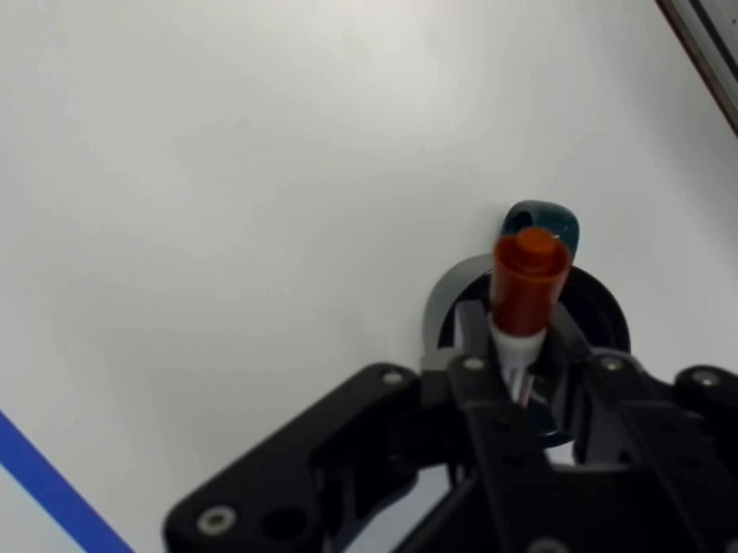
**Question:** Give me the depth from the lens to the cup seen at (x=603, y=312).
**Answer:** Somewhere near 0.308 metres.

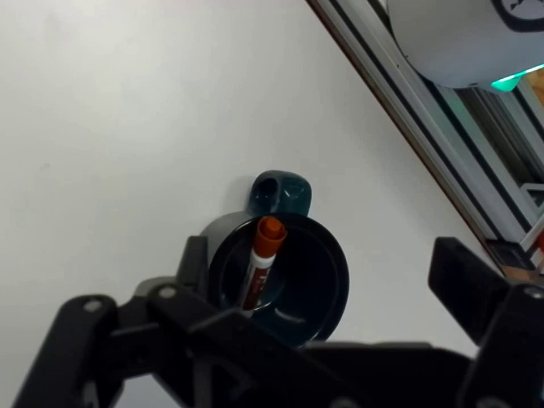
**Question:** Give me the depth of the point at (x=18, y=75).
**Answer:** Somewhere near 0.297 metres.

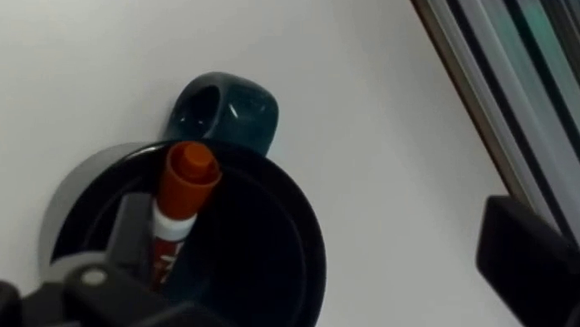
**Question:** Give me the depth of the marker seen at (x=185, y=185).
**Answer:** Somewhere near 0.198 metres.

